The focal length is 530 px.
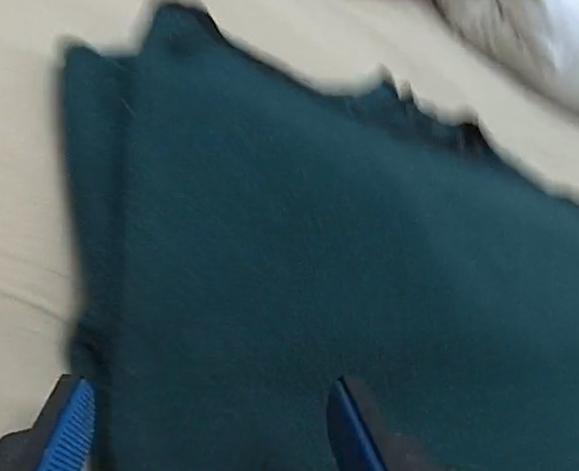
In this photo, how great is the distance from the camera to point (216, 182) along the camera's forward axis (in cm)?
21.4

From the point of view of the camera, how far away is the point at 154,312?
6.34 inches

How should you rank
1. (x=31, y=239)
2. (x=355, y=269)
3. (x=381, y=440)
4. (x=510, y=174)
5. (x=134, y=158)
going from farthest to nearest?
1. (x=510, y=174)
2. (x=355, y=269)
3. (x=134, y=158)
4. (x=31, y=239)
5. (x=381, y=440)

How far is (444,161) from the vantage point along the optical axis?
14.04 inches

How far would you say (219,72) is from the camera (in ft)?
0.875

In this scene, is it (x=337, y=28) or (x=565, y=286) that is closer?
(x=565, y=286)

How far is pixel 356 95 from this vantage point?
1.156 feet

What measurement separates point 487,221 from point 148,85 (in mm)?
224

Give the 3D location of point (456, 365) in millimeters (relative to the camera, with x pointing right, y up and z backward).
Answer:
(77, -58, -224)

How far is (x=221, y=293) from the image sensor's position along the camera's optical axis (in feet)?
0.591

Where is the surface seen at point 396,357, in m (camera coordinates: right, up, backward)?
(0.045, -0.049, -0.208)

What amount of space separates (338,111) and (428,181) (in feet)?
0.235

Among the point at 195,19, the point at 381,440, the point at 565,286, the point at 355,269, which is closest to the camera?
the point at 381,440

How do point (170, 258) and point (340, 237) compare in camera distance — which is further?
point (340, 237)

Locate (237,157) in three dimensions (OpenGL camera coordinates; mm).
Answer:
(-23, 35, -231)

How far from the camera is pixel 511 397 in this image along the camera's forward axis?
9.20 inches

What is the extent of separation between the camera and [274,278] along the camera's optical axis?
7.79 inches

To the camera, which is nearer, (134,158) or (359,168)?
(134,158)

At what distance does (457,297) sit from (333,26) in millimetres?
286

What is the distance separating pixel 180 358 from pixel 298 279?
0.065 m

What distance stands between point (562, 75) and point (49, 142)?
64.7 cm

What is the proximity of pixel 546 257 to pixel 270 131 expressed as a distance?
0.219m

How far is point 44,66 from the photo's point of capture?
22.7 cm
